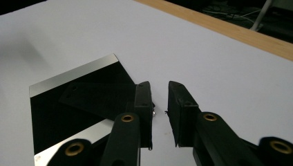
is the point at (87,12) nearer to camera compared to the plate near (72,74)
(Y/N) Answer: N.
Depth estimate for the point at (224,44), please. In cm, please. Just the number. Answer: 31
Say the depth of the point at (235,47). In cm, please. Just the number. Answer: 31
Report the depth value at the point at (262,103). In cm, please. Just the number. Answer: 22
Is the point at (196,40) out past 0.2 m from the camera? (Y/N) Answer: Y.
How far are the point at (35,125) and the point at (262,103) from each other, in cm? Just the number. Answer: 34
